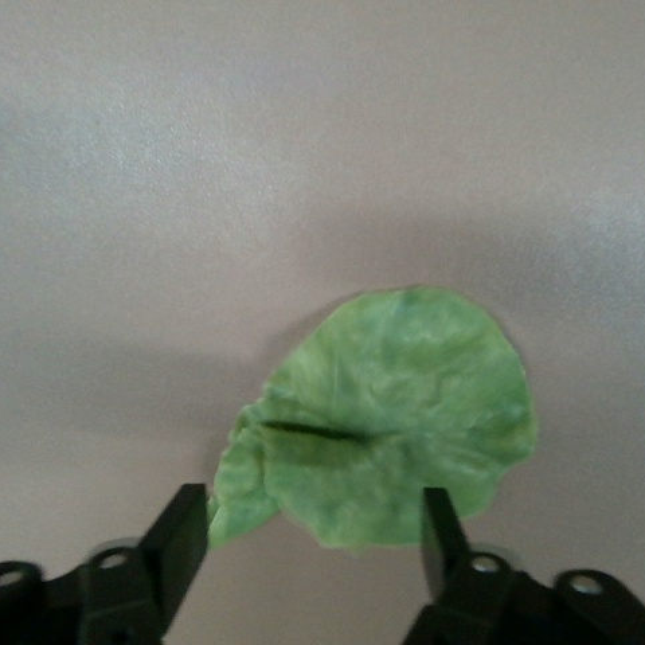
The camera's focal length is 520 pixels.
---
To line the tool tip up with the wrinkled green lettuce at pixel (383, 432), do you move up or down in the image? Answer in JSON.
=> {"value": "up"}
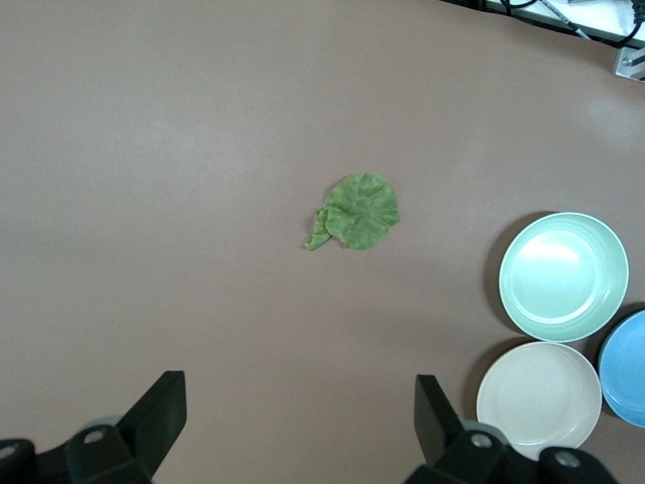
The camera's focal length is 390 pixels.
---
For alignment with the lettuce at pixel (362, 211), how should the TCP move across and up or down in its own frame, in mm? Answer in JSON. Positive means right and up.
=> {"right_mm": 64, "up_mm": 77}
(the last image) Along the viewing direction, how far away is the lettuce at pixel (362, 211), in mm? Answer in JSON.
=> {"value_mm": 581}
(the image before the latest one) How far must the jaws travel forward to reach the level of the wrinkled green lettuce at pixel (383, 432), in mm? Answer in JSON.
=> {"value_mm": 50}
